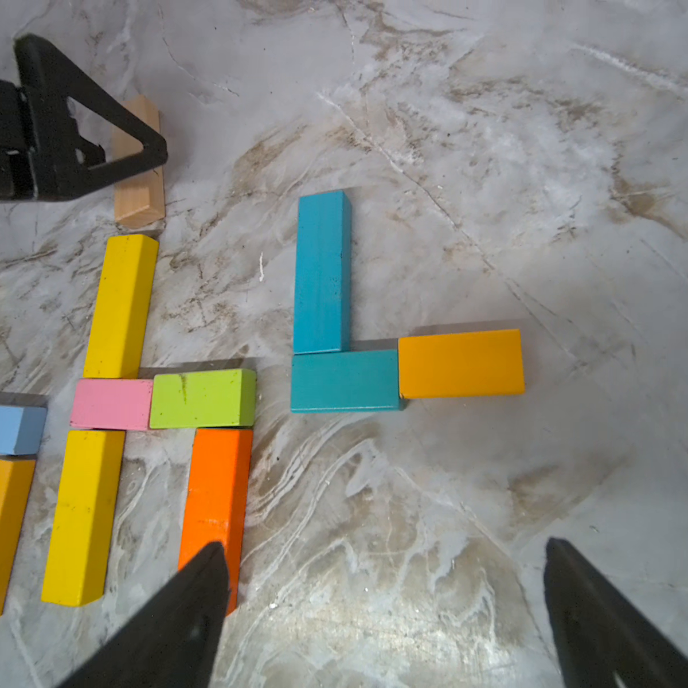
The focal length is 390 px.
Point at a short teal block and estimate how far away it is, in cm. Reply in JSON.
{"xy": [344, 382], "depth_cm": 20.2}
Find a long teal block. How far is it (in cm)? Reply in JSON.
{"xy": [322, 271], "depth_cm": 21.7}
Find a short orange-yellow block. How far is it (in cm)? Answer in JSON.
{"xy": [461, 364], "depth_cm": 18.9}
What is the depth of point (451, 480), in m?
0.194
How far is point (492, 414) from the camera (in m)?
0.195
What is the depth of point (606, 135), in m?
0.207
